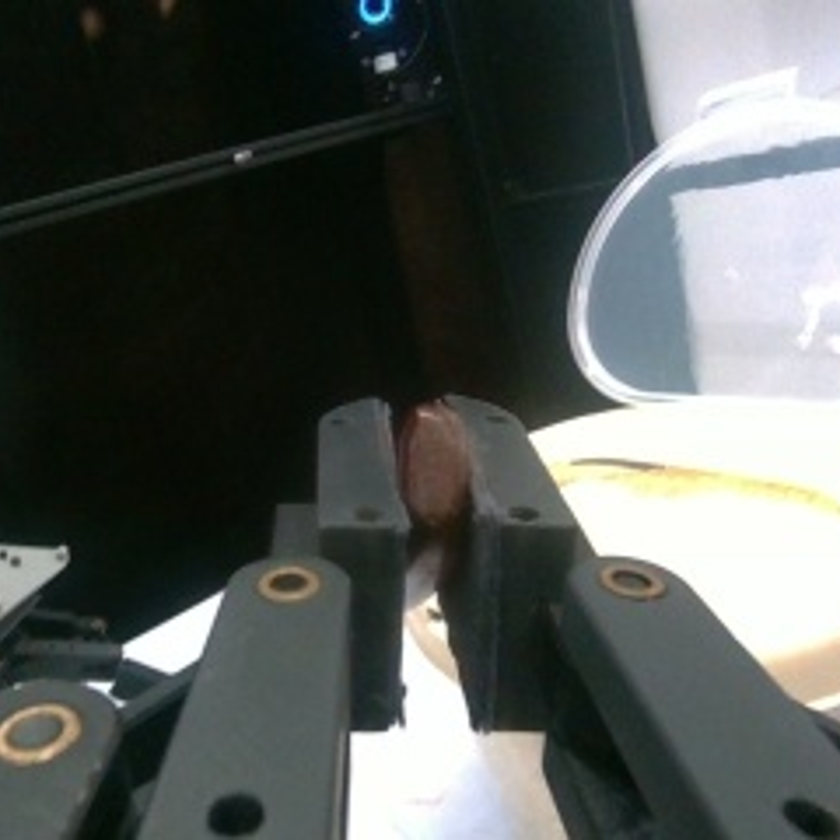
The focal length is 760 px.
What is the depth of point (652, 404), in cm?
35.8
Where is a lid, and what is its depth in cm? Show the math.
Location: (771, 274)
Edge pixels: (763, 400), (777, 99)
Size in the image = √((777 - 763)² + (400 - 99)²) = 301 px
Physical size ≈ 12.4 cm
Distance from the camera = focal length · physical size / size in the image = 760 · 12.4 / 301 = 31.3 cm
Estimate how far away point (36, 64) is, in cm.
113.7
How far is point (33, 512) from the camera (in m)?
1.247
